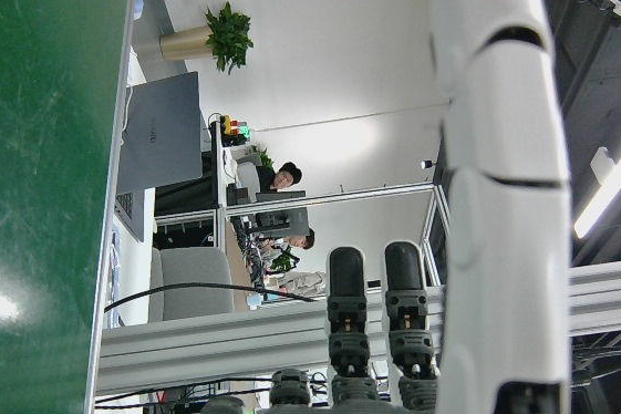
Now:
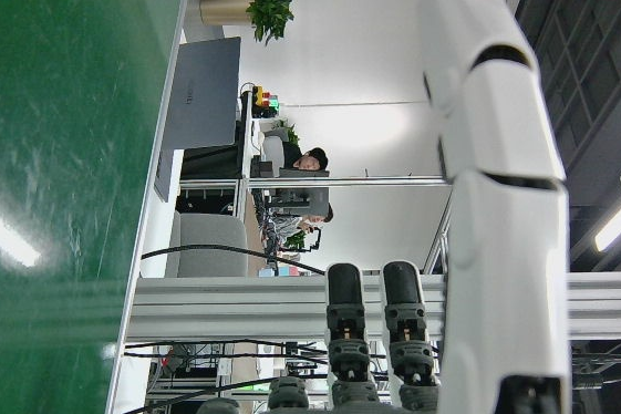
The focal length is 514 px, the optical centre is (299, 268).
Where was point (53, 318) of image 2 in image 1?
[10, 387]
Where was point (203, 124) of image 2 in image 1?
[170, 161]
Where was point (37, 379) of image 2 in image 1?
out of view
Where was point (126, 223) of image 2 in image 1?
[86, 275]
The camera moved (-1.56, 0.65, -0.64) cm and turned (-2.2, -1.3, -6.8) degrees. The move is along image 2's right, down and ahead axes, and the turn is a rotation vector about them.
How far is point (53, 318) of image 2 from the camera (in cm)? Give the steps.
Same point in image 1: (10, 387)
Lens distortion: small
Corrected for the turn = (10, 387) rotated by (2.2, 1.3, 6.8) degrees = (16, 332)
Parallax in x = 16 - 53 = -37 px
Pixels from centre = 16 - 299 = -283 px
Depth = (focal length · move right - pixels from centre · move ahead) / parallax = (514 · (-1.56) - (-283) · (-0.64)) / (-37) = (-801.84 - 181.12) / (-37) = -982.96 / (-37) = 26.6 cm
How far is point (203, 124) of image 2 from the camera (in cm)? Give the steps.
Same point in image 1: (170, 161)
Lens distortion: small
Corrected for the turn = (170, 161) rotated by (2.2, 1.3, 6.8) degrees = (196, 127)
Parallax in x = 196 - 203 = -7 px, too small to triangulate
Depth by eye ≈ 114.0 cm
